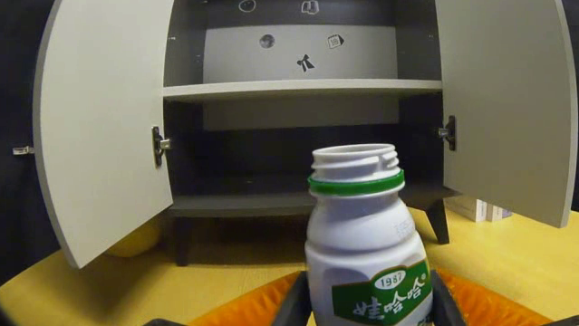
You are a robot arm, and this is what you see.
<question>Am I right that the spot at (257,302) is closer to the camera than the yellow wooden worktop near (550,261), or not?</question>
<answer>yes</answer>
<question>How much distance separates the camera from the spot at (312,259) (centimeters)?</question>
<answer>Its depth is about 11.8 centimeters.</answer>
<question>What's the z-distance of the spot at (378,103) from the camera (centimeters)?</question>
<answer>It's roughly 66.2 centimeters from the lens.</answer>
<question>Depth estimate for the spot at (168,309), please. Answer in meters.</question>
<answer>About 0.353 meters from the camera.</answer>
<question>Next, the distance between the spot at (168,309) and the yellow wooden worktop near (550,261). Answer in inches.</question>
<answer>I'd say 23.5 inches.</answer>
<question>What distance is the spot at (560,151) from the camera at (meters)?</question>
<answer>I'd estimate 0.197 meters.</answer>
